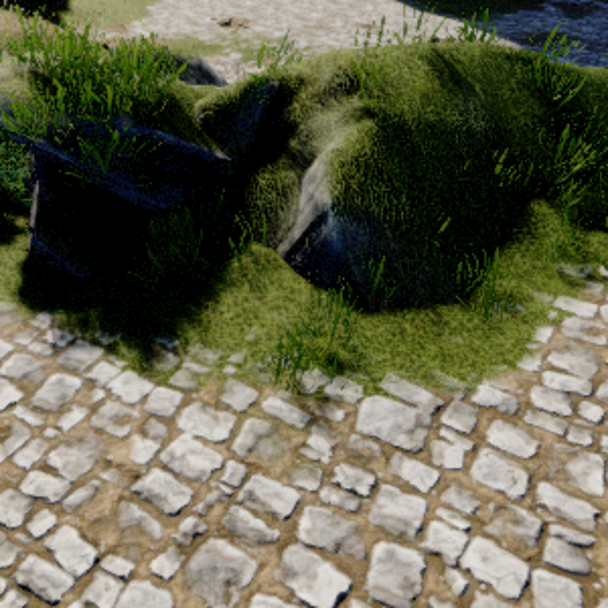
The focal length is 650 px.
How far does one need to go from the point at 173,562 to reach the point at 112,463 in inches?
34.1

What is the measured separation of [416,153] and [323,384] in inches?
111

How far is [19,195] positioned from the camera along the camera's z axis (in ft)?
23.8

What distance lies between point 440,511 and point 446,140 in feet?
13.2

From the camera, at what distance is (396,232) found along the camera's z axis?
20.5 ft

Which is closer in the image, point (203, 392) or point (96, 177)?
point (203, 392)

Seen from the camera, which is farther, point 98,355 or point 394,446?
point 98,355

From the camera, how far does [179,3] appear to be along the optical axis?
75.4ft

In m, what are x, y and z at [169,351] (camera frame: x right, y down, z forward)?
(-1.17, 0.39, 5.52)

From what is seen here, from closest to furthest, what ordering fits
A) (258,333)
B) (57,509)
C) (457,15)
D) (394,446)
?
(57,509), (394,446), (258,333), (457,15)

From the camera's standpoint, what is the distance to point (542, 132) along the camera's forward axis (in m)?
8.03

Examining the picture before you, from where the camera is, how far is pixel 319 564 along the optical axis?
13.6 feet

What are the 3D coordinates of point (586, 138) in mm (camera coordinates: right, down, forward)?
(3426, -2096, 8402)

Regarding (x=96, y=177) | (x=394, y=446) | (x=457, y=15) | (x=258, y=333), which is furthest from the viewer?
(x=457, y=15)

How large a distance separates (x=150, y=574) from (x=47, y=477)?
1047mm

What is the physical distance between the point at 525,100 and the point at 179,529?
663 centimetres

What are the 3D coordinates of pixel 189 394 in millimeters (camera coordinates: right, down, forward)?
(-927, 685, 5148)

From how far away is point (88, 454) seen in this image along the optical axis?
4643 mm

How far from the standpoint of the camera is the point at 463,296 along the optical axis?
628 cm

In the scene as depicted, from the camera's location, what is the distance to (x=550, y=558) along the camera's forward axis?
14.2ft

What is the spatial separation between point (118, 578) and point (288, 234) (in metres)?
3.60

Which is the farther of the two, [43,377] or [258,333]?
[258,333]

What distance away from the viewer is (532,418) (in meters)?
5.15
